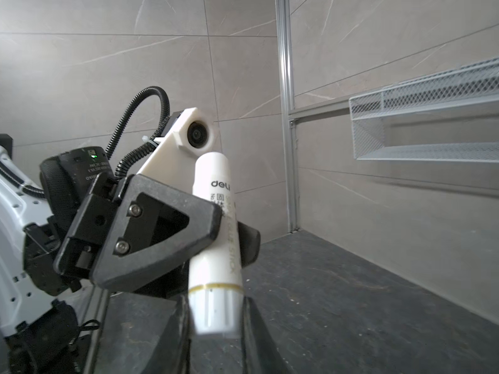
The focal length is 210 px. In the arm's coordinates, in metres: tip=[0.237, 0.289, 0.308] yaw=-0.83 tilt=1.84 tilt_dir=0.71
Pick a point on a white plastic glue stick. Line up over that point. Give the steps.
White plastic glue stick: at (215, 291)
Spot straight below the gripper: (215, 307)
Gap right in the picture ≈ 0.001 m
Gap up in the picture ≈ -0.005 m (measured parallel to the ground, though from here the point appears above the landing spot)
Picture right, in the arm's axes = (cos(yaw), sin(yaw)) = (cos(-0.83), sin(-0.83)) = (0.675, -0.738)
Picture up, in the arm's axes = (-sin(yaw), cos(yaw)) = (0.738, 0.675)
Move = gap right · picture right + gap up · picture up = 0.001 · (0.675, -0.738) + (-0.005) · (0.738, 0.675) = (-0.003, -0.004) m
Goal = tip + move = (0.237, 0.289) + (-0.003, -0.004) = (0.234, 0.285) m
Length of the move = √((-0.003)² + (-0.004)²) = 0.005 m
Already lined up (within 0.02 m)? 0.005 < 0.02, so yes
